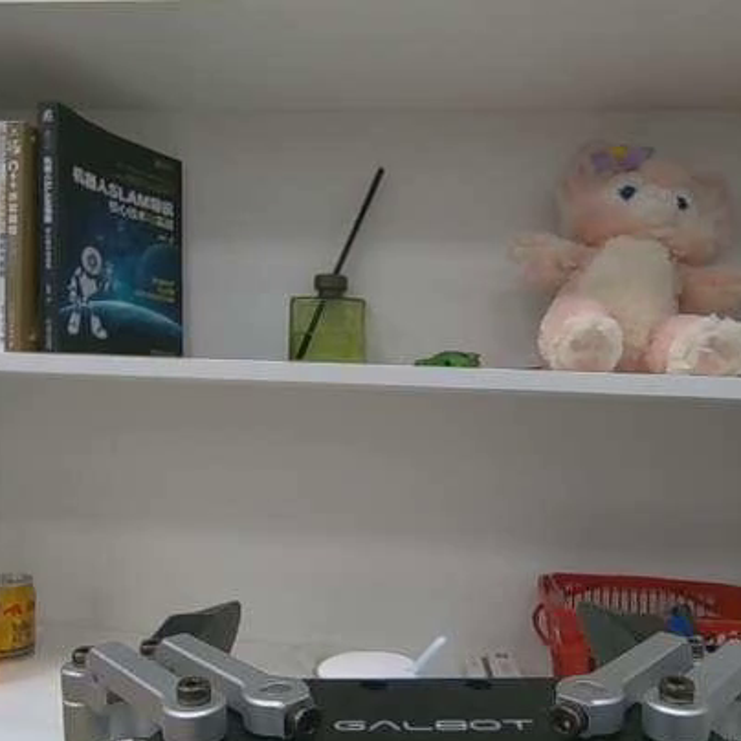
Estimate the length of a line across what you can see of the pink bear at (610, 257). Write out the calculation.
Physical size ≈ 21.6 cm
Edge pixels: (512, 255), (710, 261)
Size in the image = √((710 − 512)² + (261 − 255)²) = 198 px
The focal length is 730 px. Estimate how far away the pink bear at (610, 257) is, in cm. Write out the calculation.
Distance from the camera = focal length × physical size ÷ size in the image = 730 × 21.6 ÷ 198 = 79.6 cm
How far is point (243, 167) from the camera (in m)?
0.893
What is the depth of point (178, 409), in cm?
92.2
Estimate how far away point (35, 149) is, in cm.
73.0
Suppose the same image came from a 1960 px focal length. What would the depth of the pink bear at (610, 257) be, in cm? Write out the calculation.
Distance from the camera = focal length × physical size ÷ size in the image = 1960 × 21.6 ÷ 198 = 213.8 cm
